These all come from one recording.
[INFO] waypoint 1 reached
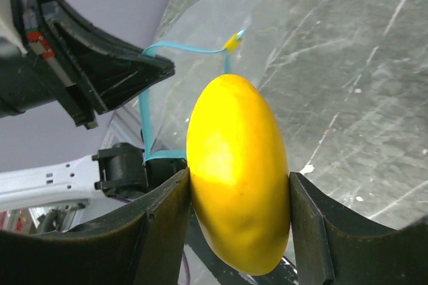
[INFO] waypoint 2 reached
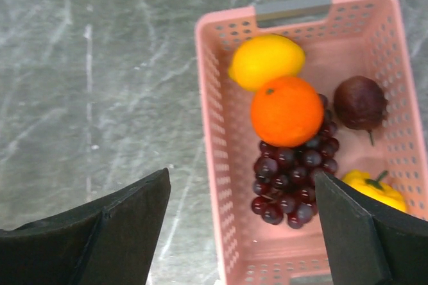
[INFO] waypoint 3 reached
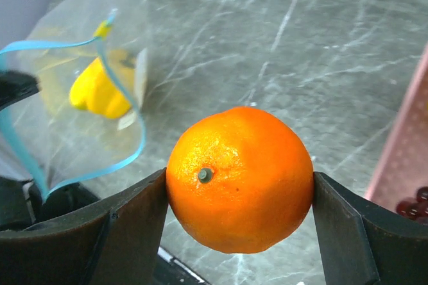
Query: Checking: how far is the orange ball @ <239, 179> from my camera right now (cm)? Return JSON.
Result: {"estimate_cm": 11}
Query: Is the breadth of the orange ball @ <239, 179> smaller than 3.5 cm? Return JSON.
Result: {"estimate": false}
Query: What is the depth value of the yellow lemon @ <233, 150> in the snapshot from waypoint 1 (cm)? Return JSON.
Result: {"estimate_cm": 13}
